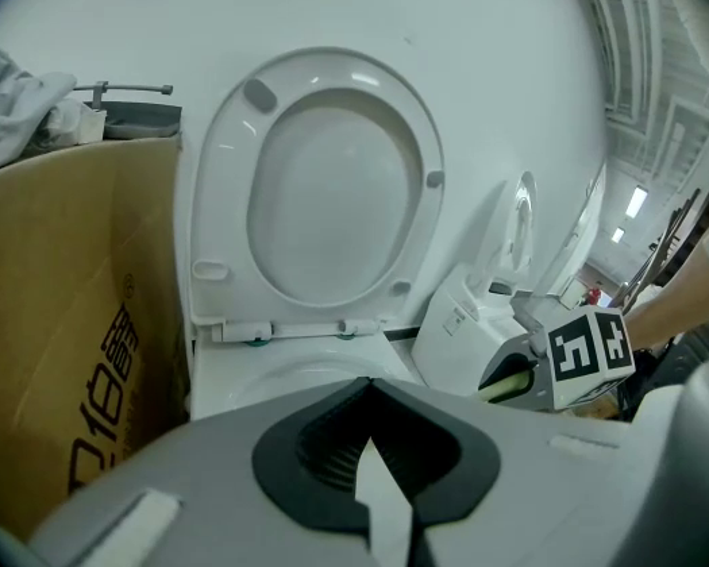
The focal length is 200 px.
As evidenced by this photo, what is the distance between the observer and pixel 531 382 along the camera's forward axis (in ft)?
0.612

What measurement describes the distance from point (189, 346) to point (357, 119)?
0.622m

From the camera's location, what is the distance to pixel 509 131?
55.2 cm

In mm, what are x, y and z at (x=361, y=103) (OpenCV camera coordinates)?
(6, -223, 204)

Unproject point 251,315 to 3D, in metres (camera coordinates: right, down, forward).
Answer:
(-0.148, 0.045, 0.277)

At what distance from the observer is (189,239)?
191 mm

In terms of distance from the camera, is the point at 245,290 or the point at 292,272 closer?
the point at 245,290

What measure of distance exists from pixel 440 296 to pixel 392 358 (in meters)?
0.535

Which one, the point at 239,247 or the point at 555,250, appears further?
the point at 555,250

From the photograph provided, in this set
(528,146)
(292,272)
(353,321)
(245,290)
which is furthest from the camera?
(528,146)

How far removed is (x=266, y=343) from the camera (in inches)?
12.33

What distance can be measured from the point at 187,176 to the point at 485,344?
0.951 m

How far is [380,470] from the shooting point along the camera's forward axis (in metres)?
0.302

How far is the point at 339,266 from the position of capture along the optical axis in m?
0.312

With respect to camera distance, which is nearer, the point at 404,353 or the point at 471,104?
the point at 471,104

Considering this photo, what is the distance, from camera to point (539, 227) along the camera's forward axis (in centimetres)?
110.1

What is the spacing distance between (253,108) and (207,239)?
0.147m

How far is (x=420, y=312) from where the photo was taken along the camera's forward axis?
982mm

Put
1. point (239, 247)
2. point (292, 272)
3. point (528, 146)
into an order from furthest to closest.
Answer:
point (528, 146) → point (292, 272) → point (239, 247)

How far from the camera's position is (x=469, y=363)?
67.6 cm

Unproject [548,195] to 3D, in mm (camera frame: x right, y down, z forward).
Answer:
(1234, -574, 928)

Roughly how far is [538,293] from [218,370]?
10.553 ft
